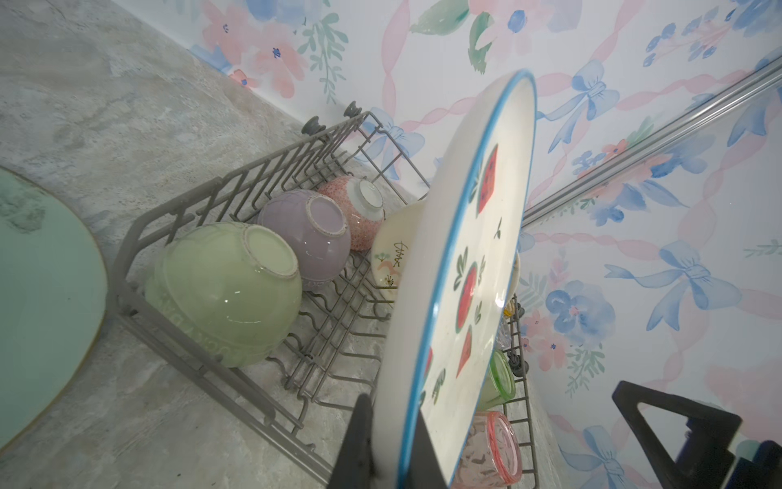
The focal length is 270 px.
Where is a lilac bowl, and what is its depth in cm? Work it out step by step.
Position in the image: (299, 214)
Edge pixels: (283, 193), (338, 273)
Span in the image = sqrt((338 - 283)^2 + (273 - 193)^2) = 97 px
Real span ≈ 10.1 cm
Depth = focal length * real span / span in the image = 270 * 10.1 / 97 = 28.1 cm
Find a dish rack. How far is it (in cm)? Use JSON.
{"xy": [338, 335], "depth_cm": 33.3}
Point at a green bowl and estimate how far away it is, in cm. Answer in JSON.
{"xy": [224, 280], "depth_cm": 18.3}
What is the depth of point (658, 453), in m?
0.19
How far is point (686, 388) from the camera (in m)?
0.53
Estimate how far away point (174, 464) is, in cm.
19.2
